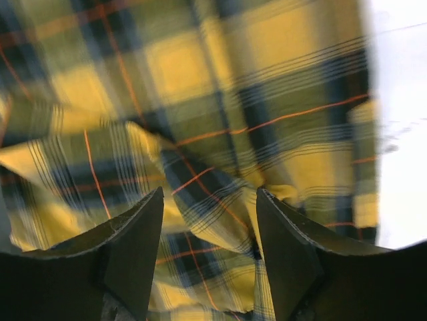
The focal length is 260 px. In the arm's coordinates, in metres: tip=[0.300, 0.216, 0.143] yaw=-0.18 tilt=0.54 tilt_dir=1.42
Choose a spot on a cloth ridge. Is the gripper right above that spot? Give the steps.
Cloth ridge: at (208, 194)
Going straight down, the gripper lands at: (211, 142)
Error right in the image ≈ -0.003 m
Error up in the image ≈ -0.039 m
Image right, in the arm's axes = (cos(yaw), sin(yaw)) = (cos(-0.18), sin(-0.18)) = (0.984, -0.179)
Image up, in the arm's axes = (-sin(yaw), cos(yaw)) = (0.179, 0.984)
Move = error right × image right + error up × image up = -0.003 × (0.984, -0.179) + (-0.039) × (0.179, 0.984) = (-0.010, -0.038) m
Target = tip + move = (0.300, 0.216) + (-0.010, -0.038) = (0.290, 0.178) m
Distance to move = √((-0.010)² + (-0.038)²) = 0.039 m
Lined up (within 0.02 m)? 0.039 ≥ 0.02, so no
